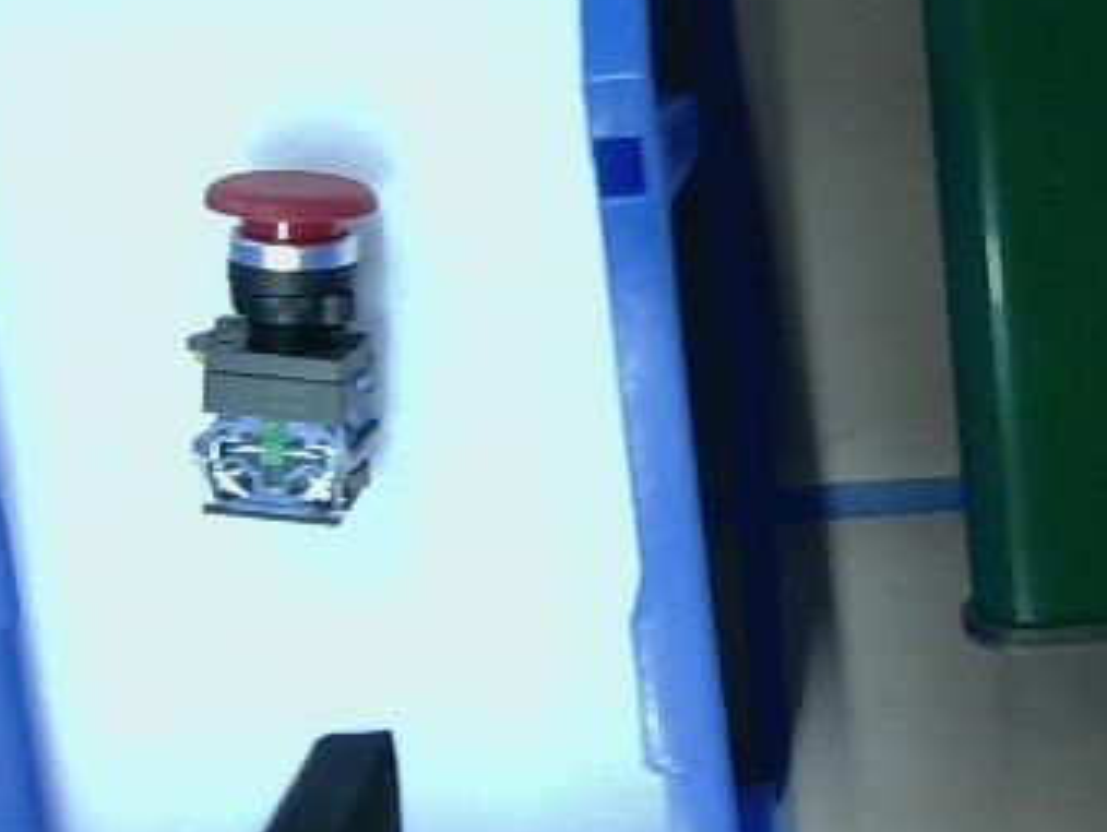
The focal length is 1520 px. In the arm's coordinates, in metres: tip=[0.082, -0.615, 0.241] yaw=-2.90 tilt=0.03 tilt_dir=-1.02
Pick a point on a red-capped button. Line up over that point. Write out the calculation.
Red-capped button: pixel (286, 208)
Going straight down, the gripper lands at: (821, 355)
Error right in the picture ≈ -0.123 m
Error up in the picture ≈ 0.046 m
Picture right, in the arm's axes = (cos(yaw), sin(yaw)) = (cos(-2.90), sin(-2.90)) = (-0.971, -0.239)
Picture up, in the arm's axes = (-sin(yaw), cos(yaw)) = (0.239, -0.971)
Move = error right * picture right + error up * picture up = -0.123 * (-0.971, -0.239) + 0.046 * (0.239, -0.971) = (0.130, -0.015) m
Target = tip + move = (0.082, -0.615) + (0.130, -0.015) = (0.212, -0.630) m
Distance to move = sqrt(0.130^2 + (-0.015)^2) = 0.131 m
Lined up already (within 0.02 m)? 0.131 >= 0.02, so no
